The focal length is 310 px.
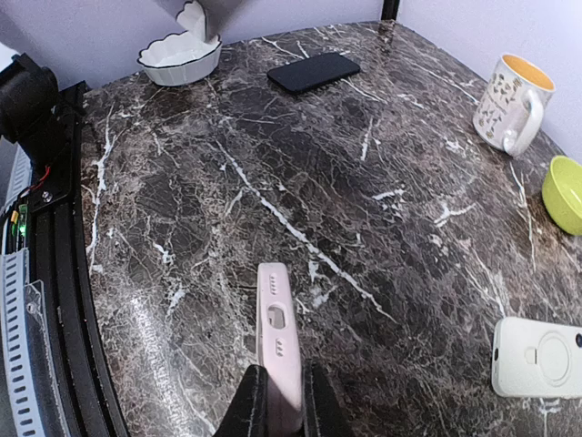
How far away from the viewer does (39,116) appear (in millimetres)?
277

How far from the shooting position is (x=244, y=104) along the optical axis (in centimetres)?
40.4

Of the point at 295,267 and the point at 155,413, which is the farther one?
the point at 295,267

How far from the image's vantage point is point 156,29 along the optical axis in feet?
1.540

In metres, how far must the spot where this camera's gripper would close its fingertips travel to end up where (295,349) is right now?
0.012

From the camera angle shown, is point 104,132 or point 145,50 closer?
point 104,132

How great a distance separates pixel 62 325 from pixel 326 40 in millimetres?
606

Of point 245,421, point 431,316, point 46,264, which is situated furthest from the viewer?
point 46,264

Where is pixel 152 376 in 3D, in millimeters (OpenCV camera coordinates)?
(-106, 128, 217)

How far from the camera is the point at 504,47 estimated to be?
0.432m

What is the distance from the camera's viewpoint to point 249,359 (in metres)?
0.229

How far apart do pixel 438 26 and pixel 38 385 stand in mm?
896

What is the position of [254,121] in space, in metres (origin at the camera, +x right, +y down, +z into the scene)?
(-0.036, -0.124, 0.384)

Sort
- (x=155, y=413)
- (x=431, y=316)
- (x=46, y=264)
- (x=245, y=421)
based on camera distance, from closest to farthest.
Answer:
(x=245, y=421)
(x=155, y=413)
(x=431, y=316)
(x=46, y=264)

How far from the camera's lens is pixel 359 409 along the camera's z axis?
0.674 feet

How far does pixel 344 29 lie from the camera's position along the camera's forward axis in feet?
1.841

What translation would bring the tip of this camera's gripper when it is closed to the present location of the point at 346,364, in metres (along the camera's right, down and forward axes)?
(0.050, 0.064, 0.133)

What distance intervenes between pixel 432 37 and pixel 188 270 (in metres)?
0.707

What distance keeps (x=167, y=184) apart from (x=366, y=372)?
0.894ft

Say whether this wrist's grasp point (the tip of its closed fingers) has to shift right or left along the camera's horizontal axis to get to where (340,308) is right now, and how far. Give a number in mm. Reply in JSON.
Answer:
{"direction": "right", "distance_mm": 49}

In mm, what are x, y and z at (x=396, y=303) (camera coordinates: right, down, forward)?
(100, 74, 253)

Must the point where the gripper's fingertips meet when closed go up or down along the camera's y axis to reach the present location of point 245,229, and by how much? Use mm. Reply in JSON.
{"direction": "up", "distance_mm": 42}

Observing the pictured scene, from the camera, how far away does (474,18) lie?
0.459m

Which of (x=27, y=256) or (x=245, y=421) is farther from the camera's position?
(x=27, y=256)

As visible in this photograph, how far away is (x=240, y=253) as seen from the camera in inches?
11.06

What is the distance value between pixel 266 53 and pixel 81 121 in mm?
331

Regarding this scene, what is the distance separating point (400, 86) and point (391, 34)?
23.3 cm
